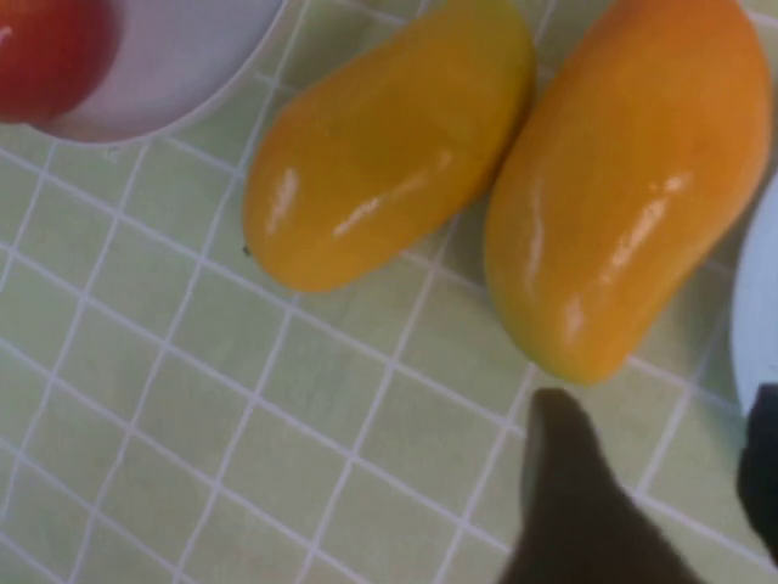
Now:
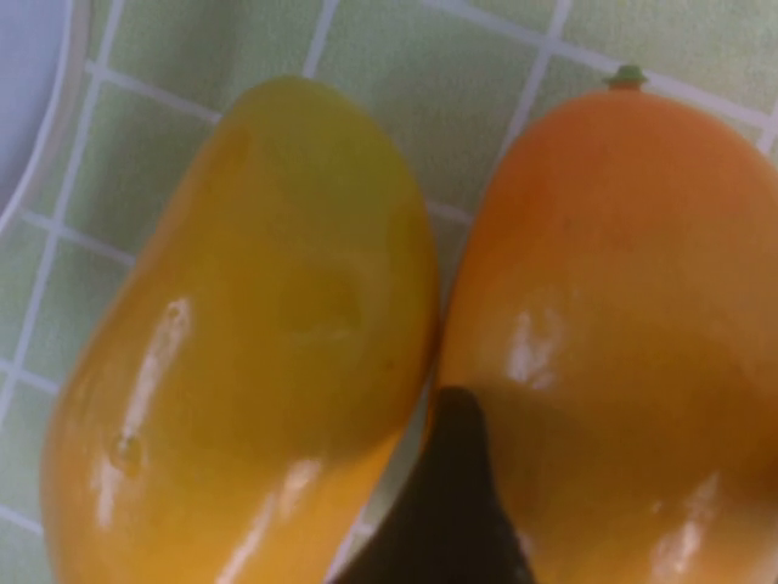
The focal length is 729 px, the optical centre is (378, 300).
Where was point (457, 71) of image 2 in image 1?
out of view
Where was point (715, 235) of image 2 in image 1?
out of view
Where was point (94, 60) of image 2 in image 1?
out of view
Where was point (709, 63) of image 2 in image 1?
out of view
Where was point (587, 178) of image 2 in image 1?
out of view
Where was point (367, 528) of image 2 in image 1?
[427, 251]
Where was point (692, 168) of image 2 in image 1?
out of view
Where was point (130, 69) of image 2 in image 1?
out of view
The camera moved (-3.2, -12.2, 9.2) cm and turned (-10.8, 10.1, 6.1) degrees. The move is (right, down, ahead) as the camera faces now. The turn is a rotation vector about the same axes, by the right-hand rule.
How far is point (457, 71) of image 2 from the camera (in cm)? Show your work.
Match in image 1: out of view, so can't triangulate
Depth by eye ≈ 15.4 cm
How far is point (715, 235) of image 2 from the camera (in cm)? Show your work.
Match in image 1: out of view, so can't triangulate
Depth by eye ≈ 10.8 cm
